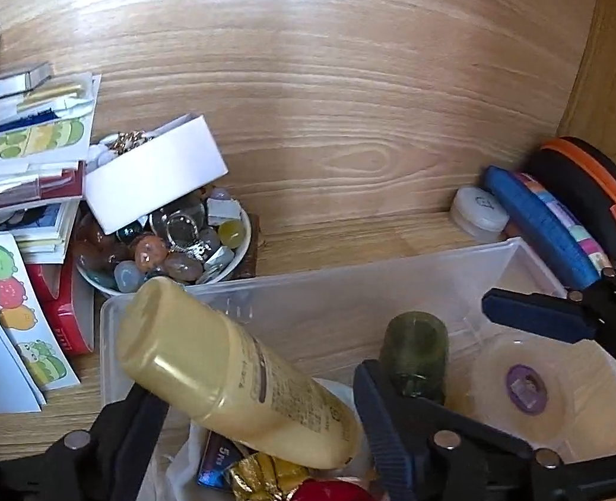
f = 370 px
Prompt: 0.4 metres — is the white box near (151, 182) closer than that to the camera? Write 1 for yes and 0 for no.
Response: 1

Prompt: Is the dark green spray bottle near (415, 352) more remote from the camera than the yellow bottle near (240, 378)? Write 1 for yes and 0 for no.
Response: 1

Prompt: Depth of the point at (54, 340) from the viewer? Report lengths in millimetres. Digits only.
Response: 144

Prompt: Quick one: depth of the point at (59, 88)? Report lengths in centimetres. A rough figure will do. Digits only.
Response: 14

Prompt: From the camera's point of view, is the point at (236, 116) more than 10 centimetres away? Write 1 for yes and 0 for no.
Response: 1

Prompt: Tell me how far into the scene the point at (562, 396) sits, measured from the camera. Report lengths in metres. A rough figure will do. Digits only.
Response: 0.15

